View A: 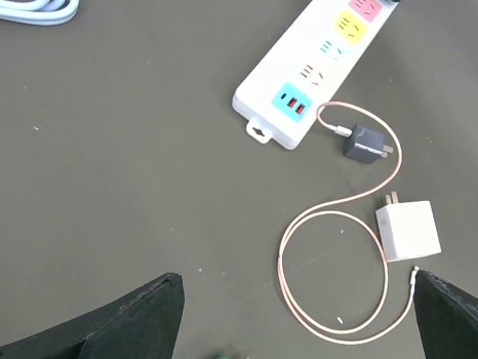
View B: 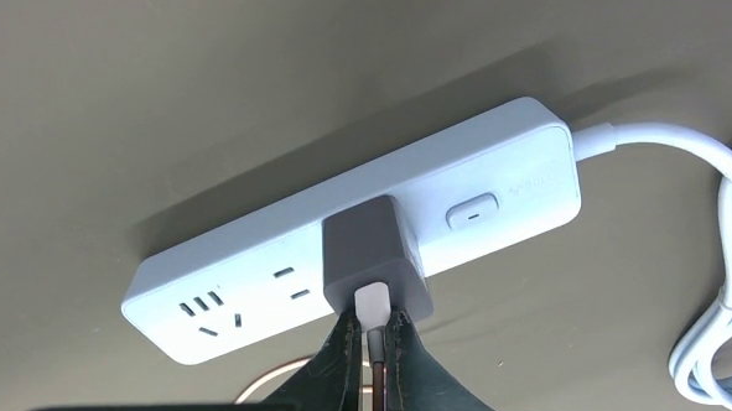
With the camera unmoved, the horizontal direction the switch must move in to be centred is left.
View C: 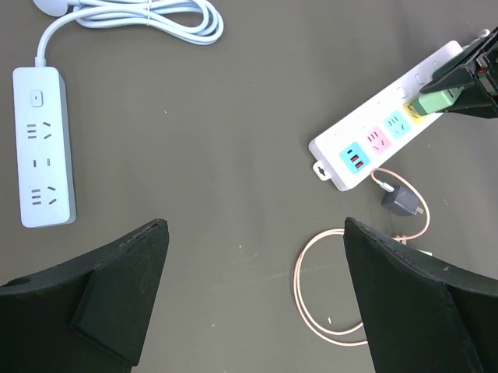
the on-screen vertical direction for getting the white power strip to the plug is down
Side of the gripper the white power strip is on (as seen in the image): right
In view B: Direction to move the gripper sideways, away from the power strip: left.
